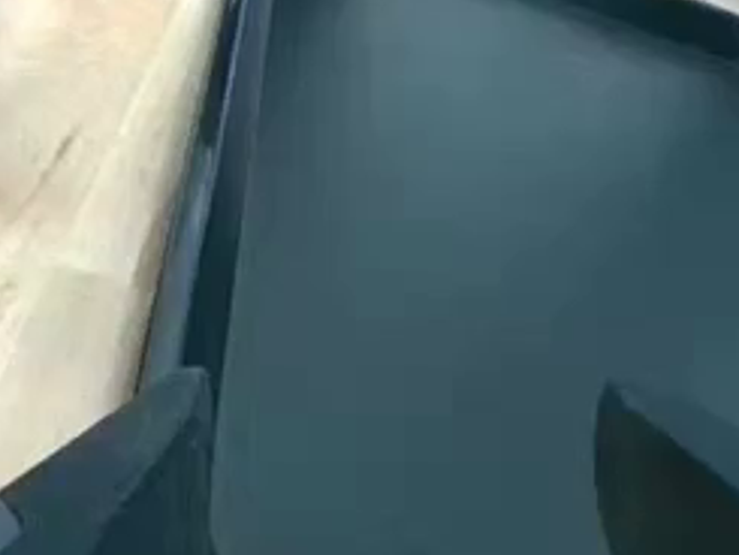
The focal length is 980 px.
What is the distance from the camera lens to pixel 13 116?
0.29m

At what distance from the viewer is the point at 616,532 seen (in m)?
0.10

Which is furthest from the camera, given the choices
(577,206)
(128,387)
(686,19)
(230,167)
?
(686,19)

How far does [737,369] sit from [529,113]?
0.14 metres

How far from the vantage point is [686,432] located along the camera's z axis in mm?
90

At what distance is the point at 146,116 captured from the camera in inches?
12.40

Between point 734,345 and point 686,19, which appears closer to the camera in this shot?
point 734,345

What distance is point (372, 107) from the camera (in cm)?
37.2

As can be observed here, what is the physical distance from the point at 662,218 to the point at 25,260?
25.1 centimetres

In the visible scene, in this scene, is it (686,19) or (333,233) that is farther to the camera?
(686,19)

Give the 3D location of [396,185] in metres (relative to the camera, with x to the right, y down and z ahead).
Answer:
(0.009, -0.032, 0.338)

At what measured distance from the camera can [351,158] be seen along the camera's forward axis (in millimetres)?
341

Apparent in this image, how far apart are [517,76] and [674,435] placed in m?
0.37

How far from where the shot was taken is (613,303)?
337 mm

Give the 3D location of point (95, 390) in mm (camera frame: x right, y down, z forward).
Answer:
(-65, 27, 229)

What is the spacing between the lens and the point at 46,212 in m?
0.27

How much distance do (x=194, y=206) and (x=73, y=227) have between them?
36mm

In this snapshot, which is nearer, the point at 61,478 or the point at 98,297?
the point at 61,478

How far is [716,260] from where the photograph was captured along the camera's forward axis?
38.5cm

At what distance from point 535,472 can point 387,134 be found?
0.483ft

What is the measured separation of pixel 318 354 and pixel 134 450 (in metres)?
0.18

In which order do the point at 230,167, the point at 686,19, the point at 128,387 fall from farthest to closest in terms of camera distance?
1. the point at 686,19
2. the point at 230,167
3. the point at 128,387

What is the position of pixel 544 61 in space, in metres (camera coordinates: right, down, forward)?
(0.082, -0.103, 0.465)
